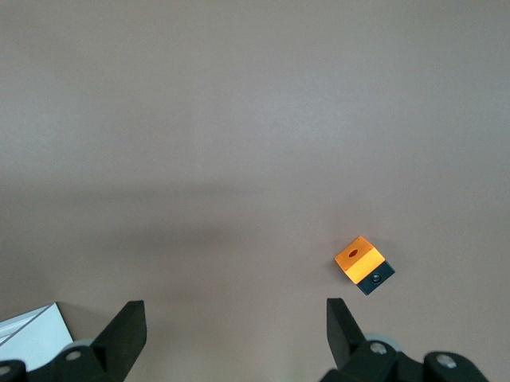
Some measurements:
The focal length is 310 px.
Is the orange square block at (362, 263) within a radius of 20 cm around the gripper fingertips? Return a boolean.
False
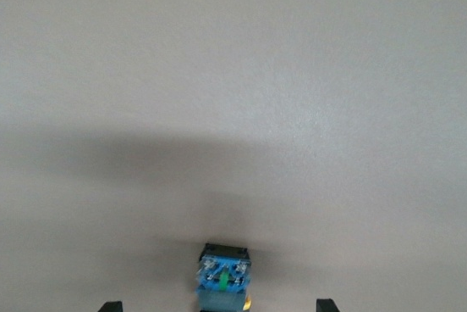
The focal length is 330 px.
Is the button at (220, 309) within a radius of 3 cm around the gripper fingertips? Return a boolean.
False
